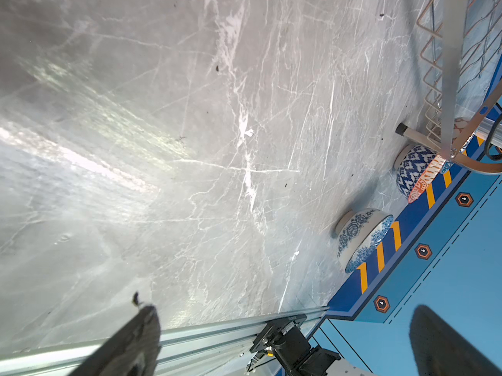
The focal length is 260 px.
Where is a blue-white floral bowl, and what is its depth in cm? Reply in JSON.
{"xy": [362, 228], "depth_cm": 39.9}
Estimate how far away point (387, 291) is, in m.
0.80
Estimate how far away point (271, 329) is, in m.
0.50
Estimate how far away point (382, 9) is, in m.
0.22
